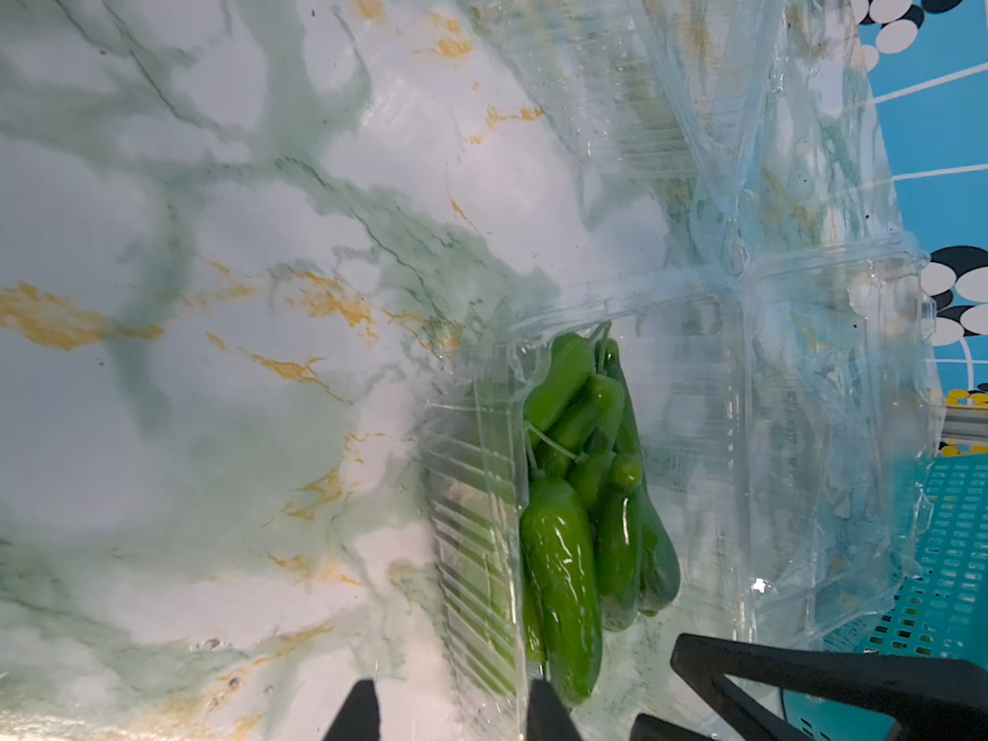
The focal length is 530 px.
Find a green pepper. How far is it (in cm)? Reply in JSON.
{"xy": [555, 523], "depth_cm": 17.0}
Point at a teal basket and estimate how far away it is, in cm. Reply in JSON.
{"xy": [963, 607], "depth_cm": 36.3}
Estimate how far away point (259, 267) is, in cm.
14.4
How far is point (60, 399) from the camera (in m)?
0.119
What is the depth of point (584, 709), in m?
0.248
